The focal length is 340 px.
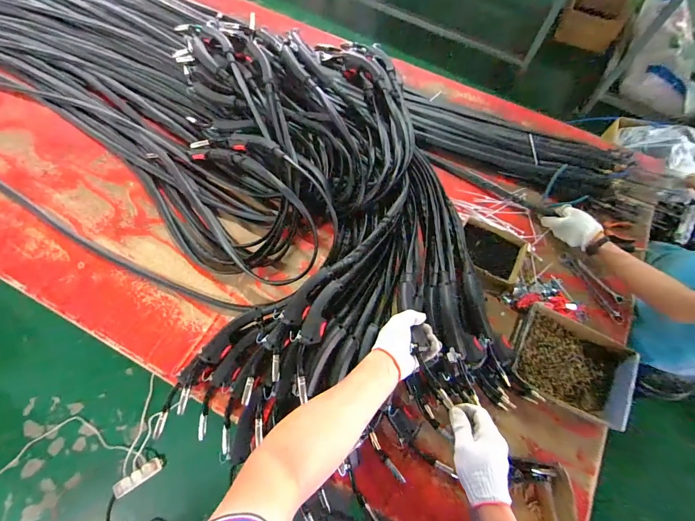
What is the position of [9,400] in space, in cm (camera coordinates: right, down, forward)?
(-152.4, 63.2, 154.0)

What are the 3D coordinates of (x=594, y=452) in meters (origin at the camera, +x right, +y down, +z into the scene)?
(0.542, 0.421, 0.748)

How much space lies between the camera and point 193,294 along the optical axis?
87.4 cm

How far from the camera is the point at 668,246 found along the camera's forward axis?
979mm

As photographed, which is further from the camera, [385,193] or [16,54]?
[16,54]

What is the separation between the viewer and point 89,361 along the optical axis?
1.505 metres

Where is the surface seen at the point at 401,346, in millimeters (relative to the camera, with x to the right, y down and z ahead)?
(97, 153, 612)

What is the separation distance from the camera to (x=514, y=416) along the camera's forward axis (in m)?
0.786

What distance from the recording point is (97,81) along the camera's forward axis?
1.155 metres

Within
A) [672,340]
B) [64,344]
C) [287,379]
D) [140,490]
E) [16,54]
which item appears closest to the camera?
[287,379]

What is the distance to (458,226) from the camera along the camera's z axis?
874mm

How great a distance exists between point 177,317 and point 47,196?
54.9 cm

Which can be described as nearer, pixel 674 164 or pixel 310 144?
pixel 310 144

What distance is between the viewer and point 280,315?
76.1 centimetres

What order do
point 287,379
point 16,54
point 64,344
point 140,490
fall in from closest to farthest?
point 287,379
point 16,54
point 140,490
point 64,344

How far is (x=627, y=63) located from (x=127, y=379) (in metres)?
3.139

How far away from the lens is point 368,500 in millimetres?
707

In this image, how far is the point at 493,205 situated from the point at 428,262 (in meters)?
0.299

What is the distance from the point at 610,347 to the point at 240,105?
1135 mm

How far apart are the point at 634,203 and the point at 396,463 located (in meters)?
0.974

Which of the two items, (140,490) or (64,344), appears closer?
(140,490)

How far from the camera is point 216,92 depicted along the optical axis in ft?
3.396

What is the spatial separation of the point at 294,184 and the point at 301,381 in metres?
0.501
